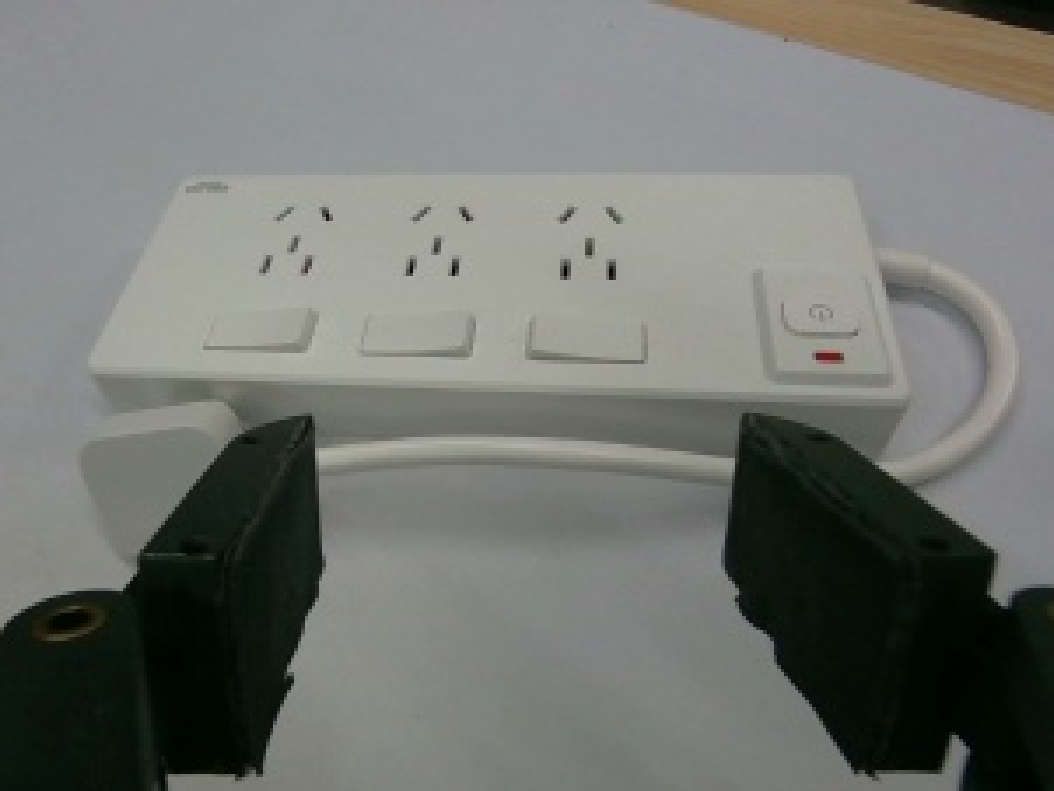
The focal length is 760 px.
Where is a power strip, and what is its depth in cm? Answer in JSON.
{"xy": [590, 306], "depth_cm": 20.3}
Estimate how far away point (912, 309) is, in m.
0.224
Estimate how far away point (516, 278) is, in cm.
21.1
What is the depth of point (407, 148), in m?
0.295
